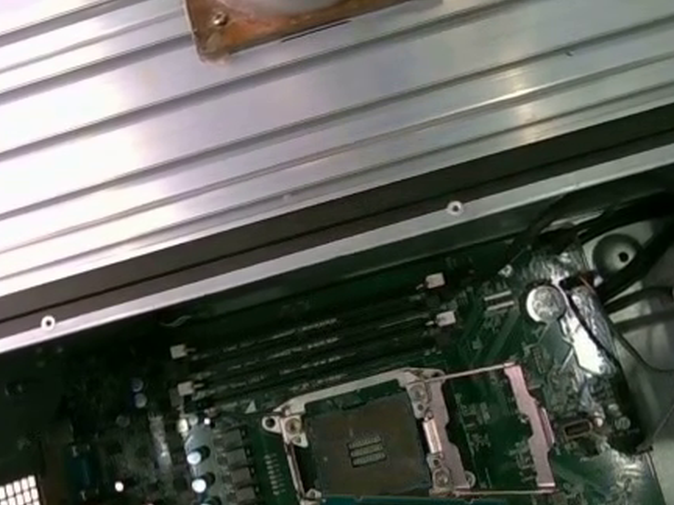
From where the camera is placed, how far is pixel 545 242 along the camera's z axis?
341 mm

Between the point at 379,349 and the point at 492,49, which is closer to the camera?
the point at 379,349

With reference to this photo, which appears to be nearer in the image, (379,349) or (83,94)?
(379,349)

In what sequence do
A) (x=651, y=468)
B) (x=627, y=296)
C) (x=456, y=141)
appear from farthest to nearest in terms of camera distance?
(x=456, y=141) > (x=627, y=296) > (x=651, y=468)

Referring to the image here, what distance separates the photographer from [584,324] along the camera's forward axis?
0.33 metres

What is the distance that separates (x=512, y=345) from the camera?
335 millimetres

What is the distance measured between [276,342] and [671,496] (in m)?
0.23

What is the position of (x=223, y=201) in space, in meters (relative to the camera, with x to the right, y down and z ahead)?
(-0.069, -0.031, 0.380)

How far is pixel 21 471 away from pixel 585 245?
325mm

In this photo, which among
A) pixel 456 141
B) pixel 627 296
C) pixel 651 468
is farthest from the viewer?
pixel 456 141

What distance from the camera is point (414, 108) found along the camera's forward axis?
38.2 cm

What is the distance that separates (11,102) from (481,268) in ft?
1.02

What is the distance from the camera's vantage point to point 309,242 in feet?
0.66

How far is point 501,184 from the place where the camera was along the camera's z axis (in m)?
0.20

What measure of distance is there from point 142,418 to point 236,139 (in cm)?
17.5

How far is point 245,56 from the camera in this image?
39.3 cm

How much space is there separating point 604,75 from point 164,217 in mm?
280

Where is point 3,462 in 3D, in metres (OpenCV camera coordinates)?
(-0.153, 0.096, 0.277)

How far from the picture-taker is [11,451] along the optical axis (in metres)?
0.27

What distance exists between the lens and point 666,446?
1.097 feet

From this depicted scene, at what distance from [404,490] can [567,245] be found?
0.520ft

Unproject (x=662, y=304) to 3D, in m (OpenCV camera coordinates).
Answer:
(0.182, 0.029, 0.347)

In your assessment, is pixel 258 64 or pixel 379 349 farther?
pixel 258 64
